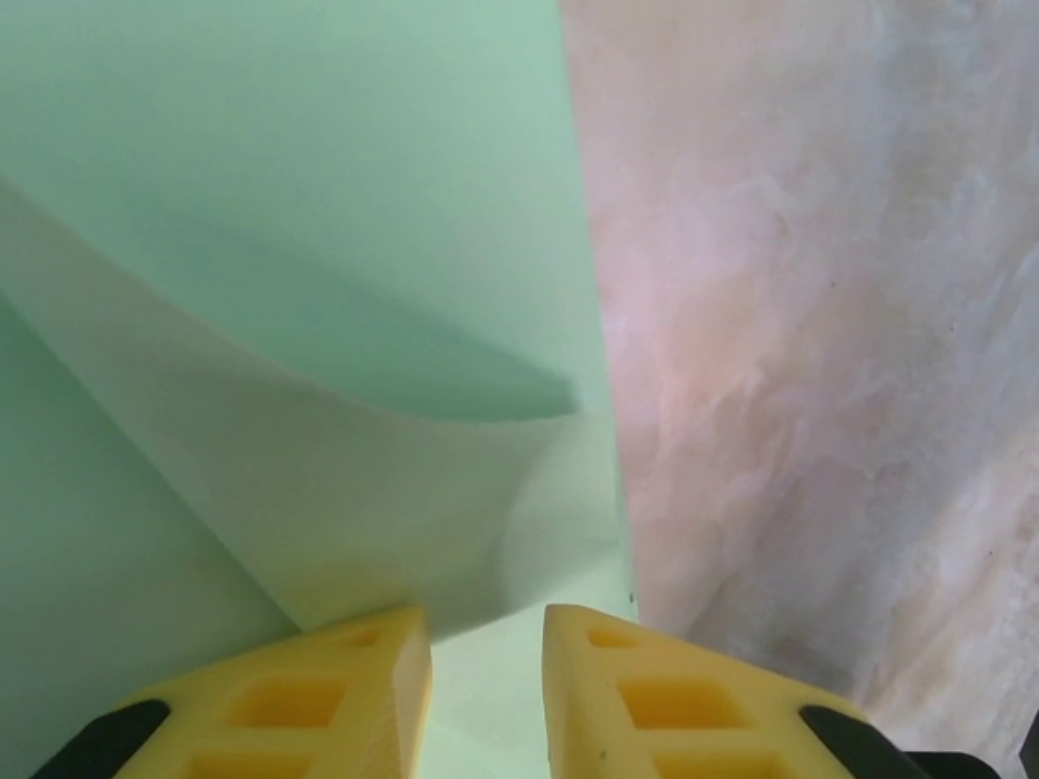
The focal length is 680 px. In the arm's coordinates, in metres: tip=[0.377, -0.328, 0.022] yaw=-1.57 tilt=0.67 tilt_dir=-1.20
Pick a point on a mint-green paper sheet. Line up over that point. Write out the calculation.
Mint-green paper sheet: at (271, 376)
Going straight down, the gripper lands at: (457, 614)
Gap right in the image ≈ -0.025 m
Gap up in the image ≈ 0.039 m
Image right, in the arm's axes = (cos(yaw), sin(yaw)) = (cos(-1.57), sin(-1.57)) = (0.001, -1.000)
Image up, in the arm's axes = (-sin(yaw), cos(yaw)) = (1.000, 0.001)
Move = gap right * image right + gap up * image up = -0.025 * (0.001, -1.000) + 0.039 * (1.000, 0.001) = (0.039, 0.025) m
New position = tip + move = (0.377, -0.328) + (0.039, 0.025) = (0.416, -0.303) m
Length of the move = sqrt(0.039^2 + 0.025^2) = 0.046 m
Lined up before the move (within 0.02 m)? 0.046 >= 0.02, so no
